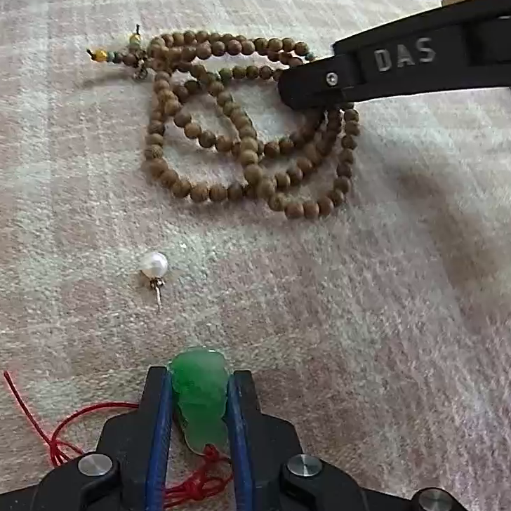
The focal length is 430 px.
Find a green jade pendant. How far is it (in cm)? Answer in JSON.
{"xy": [200, 375], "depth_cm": 11.9}
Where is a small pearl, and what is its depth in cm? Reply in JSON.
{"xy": [153, 264], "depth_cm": 13.6}
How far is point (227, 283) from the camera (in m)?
0.138
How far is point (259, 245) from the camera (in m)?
0.145
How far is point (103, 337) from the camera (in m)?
0.126
